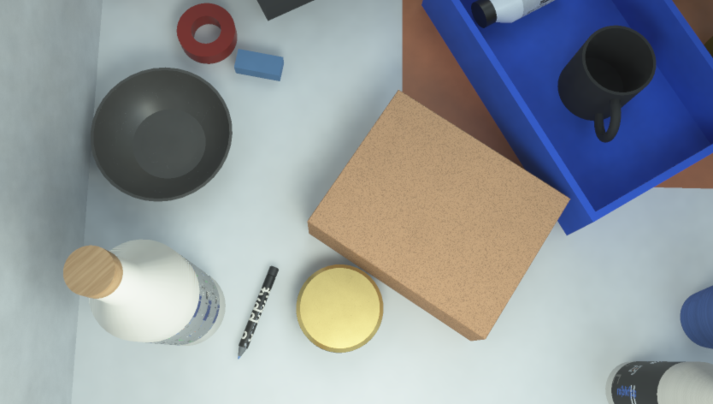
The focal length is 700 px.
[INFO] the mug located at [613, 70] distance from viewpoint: 772 mm.
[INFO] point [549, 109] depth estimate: 763 mm.
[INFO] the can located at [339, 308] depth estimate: 676 mm.
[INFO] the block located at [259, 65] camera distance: 747 mm.
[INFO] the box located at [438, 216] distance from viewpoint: 665 mm.
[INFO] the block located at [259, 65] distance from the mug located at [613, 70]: 387 mm.
